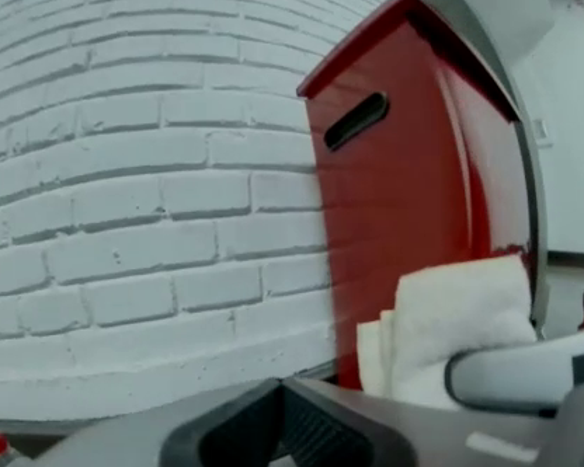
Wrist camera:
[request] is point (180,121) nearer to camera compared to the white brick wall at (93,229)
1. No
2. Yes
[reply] 1. No
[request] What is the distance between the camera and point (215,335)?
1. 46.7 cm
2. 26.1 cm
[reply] 2. 26.1 cm
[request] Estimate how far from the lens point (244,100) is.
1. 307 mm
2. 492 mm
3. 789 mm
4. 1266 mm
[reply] 1. 307 mm
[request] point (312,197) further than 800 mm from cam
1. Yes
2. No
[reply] 2. No
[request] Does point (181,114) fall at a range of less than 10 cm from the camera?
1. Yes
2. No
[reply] 2. No
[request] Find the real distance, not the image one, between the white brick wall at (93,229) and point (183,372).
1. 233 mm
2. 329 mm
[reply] 1. 233 mm
